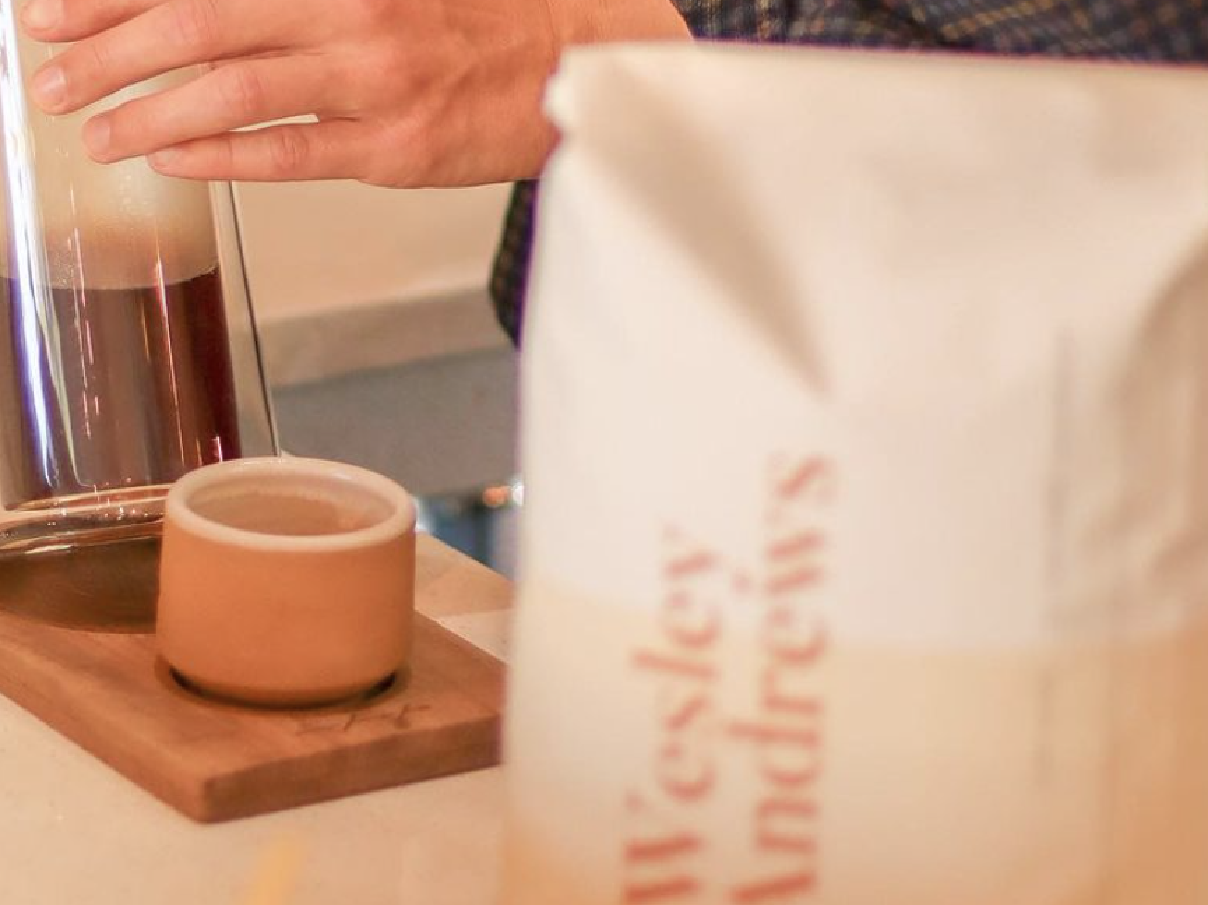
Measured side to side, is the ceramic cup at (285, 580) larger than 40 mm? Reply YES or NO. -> YES
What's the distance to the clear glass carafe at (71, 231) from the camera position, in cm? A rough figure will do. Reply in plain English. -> Along the camera's viewing axis, the clear glass carafe at (71, 231) is 98 cm out.
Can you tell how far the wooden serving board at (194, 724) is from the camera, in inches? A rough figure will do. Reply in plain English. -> The z-distance from the camera to the wooden serving board at (194, 724) is 35 in.
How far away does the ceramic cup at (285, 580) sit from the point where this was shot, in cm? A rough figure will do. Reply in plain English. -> The ceramic cup at (285, 580) is at a depth of 89 cm.
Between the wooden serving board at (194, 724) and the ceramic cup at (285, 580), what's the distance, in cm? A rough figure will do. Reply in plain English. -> The actual distance between the wooden serving board at (194, 724) and the ceramic cup at (285, 580) is close to 5 cm.
